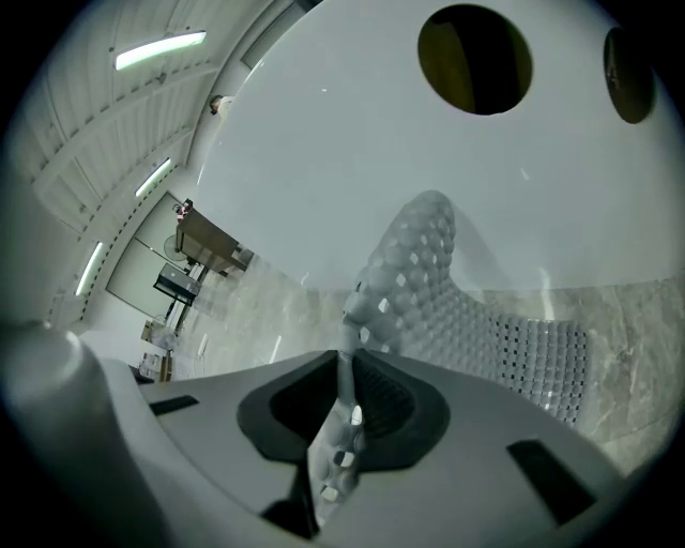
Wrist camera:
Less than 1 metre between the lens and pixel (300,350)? yes
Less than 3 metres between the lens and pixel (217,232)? yes
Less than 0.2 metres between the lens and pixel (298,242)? no
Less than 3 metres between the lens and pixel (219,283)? yes
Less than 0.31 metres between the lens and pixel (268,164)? yes
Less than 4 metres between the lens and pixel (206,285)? yes
